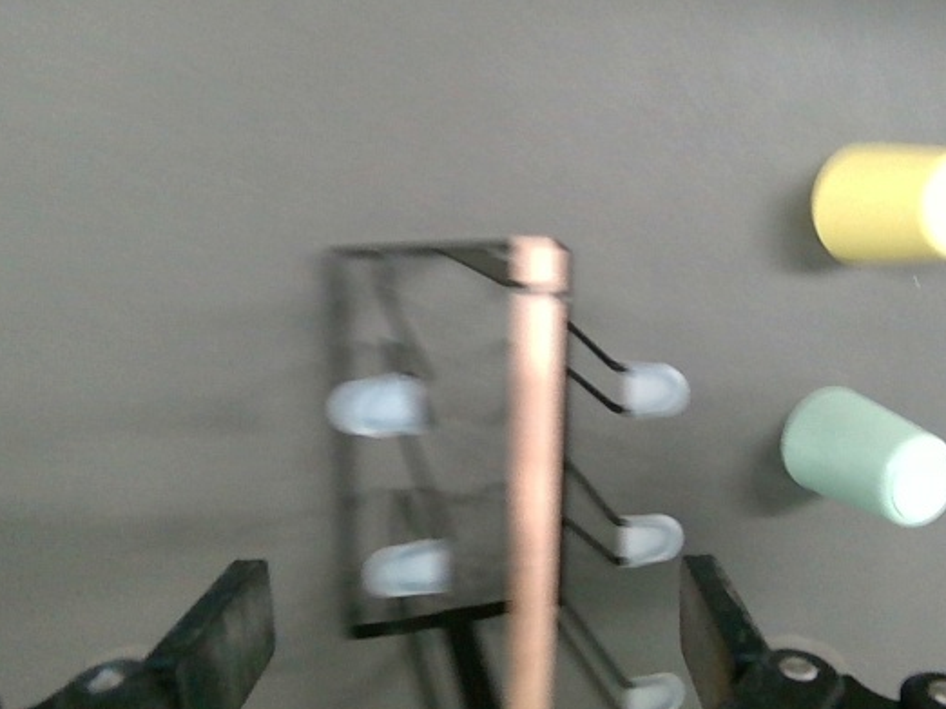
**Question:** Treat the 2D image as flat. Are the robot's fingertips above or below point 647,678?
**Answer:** above

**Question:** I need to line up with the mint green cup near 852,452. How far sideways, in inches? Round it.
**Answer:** 9 inches to the right

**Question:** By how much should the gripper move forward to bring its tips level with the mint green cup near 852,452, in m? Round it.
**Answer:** around 0.27 metres

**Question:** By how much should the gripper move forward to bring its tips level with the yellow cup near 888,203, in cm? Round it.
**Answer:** around 26 centimetres

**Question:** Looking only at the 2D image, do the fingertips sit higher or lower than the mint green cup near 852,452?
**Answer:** lower

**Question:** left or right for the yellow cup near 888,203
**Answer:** right

